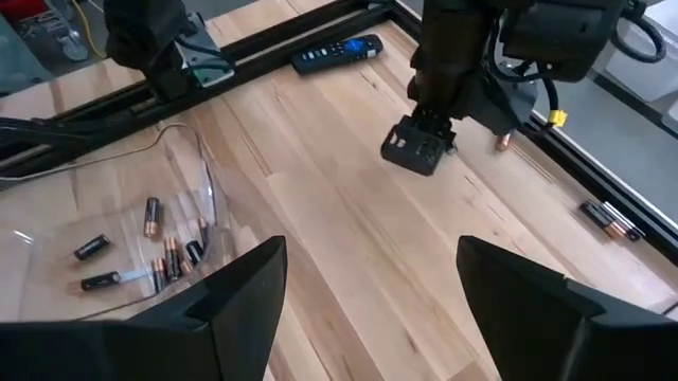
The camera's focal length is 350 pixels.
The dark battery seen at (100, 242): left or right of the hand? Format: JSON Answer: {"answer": "left"}
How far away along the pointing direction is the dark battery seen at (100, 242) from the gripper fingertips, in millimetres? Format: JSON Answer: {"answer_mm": 248}
